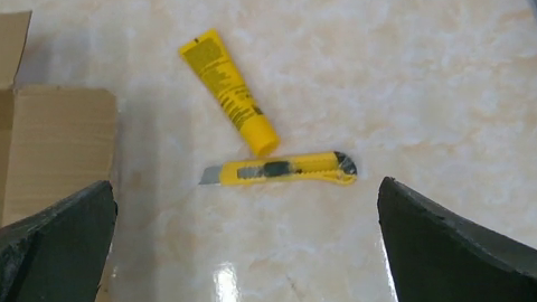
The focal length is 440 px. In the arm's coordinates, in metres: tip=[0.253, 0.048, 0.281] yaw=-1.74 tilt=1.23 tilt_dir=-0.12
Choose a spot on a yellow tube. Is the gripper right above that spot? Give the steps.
Yellow tube: at (231, 95)
Spot straight below the gripper: (289, 253)
Gap right in the image ≈ -0.051 m
Gap up in the image ≈ 0.145 m
Image right, in the arm's axes = (cos(yaw), sin(yaw)) = (cos(-1.74), sin(-1.74)) = (-0.168, -0.986)
Image up, in the arm's axes = (-sin(yaw), cos(yaw)) = (0.986, -0.168)
Move = gap right × image right + gap up × image up = -0.051 × (-0.168, -0.986) + 0.145 × (0.986, -0.168) = (0.152, 0.026) m
New position = tip + move = (0.253, 0.048) + (0.152, 0.026) = (0.405, 0.074) m
Distance to move = √(0.152² + 0.026²) = 0.154 m
Lined up (within 0.02 m)? 0.154 ≥ 0.02, so no
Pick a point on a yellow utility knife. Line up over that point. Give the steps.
Yellow utility knife: at (281, 170)
Spot straight below the gripper: (289, 253)
Gap right in the image ≈ -0.006 m
Gap up in the image ≈ 0.074 m
Image right, in the arm's axes = (cos(yaw), sin(yaw)) = (cos(-1.74), sin(-1.74)) = (-0.168, -0.986)
Image up, in the arm's axes = (-sin(yaw), cos(yaw)) = (0.986, -0.168)
Move = gap right × image right + gap up × image up = -0.006 × (-0.168, -0.986) + 0.074 × (0.986, -0.168) = (0.074, -0.007) m
New position = tip + move = (0.253, 0.048) + (0.074, -0.007) = (0.327, 0.041) m
Distance to move = √(0.074² + (-0.007)²) = 0.074 m
Already lined up (within 0.02 m)? 0.074 ≥ 0.02, so no
